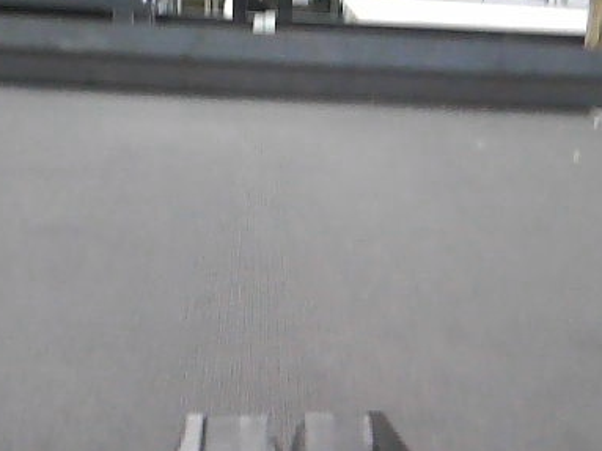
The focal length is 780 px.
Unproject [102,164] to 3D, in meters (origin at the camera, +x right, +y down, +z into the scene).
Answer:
(-0.183, -0.057, 0.716)

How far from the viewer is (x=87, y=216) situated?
60.6 cm

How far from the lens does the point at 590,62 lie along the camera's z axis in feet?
3.386

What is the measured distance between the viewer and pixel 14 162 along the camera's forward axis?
0.708m

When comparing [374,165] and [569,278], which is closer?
[569,278]

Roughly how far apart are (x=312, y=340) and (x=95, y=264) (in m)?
0.167

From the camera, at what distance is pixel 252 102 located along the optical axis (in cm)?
96.3

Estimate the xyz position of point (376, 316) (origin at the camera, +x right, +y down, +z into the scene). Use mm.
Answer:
(47, 57, 483)

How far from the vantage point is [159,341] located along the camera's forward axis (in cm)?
43.4

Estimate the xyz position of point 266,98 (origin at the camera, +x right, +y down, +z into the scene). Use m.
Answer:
(-0.044, -0.163, 0.998)

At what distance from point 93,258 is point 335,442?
452 mm

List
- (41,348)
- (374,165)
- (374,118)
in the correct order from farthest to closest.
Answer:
1. (374,118)
2. (374,165)
3. (41,348)

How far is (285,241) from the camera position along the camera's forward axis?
587 mm

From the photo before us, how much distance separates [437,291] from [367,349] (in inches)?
3.55

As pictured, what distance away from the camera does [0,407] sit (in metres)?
0.366

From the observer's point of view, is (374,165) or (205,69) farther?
(205,69)

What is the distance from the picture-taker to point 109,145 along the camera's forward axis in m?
0.767

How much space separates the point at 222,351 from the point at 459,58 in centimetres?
70.8

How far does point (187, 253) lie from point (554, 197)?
330 millimetres

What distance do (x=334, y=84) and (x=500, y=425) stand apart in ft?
2.284

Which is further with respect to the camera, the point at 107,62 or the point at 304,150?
the point at 107,62

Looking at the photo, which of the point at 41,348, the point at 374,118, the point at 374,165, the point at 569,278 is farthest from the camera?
the point at 374,118

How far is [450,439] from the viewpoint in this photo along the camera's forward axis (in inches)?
14.64
